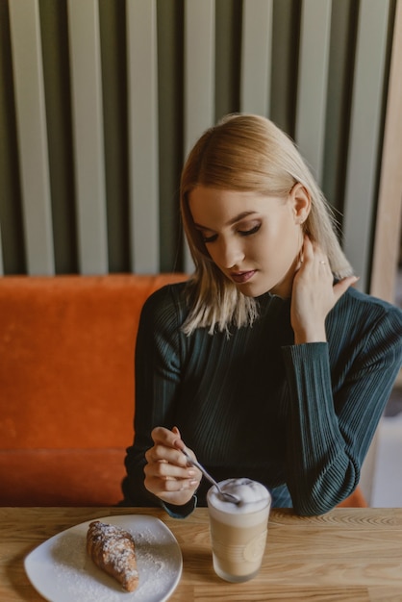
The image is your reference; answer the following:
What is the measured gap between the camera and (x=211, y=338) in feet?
4.06

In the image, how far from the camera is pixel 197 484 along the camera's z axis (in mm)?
981

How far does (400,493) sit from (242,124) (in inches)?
72.1

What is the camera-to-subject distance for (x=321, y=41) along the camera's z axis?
182cm

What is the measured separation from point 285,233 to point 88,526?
23.5 inches

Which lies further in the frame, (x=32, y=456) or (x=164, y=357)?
(x=32, y=456)

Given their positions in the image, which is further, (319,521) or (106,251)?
(106,251)

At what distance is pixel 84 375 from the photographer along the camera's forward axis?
6.04 ft

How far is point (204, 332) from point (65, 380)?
76 cm

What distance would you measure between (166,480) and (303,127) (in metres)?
1.29

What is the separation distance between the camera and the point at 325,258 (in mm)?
1188

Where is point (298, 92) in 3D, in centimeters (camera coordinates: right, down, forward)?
(30, -63, 186)

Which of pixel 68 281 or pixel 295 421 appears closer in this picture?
pixel 295 421

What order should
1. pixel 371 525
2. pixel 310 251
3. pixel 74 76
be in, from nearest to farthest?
pixel 371 525, pixel 310 251, pixel 74 76

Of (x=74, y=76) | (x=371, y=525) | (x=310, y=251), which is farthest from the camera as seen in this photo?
(x=74, y=76)

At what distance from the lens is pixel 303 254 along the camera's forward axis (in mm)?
1175

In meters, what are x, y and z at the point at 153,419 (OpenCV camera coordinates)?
(-0.10, 0.24, 1.22)

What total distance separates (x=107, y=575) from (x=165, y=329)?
0.51m

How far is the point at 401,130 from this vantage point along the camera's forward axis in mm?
1889

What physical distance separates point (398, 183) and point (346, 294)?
34.0 inches

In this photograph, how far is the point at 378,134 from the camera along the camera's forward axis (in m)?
1.93

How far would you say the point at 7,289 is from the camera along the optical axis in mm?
1812

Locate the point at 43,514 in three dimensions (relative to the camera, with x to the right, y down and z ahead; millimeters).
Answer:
(-259, 351, 1006)
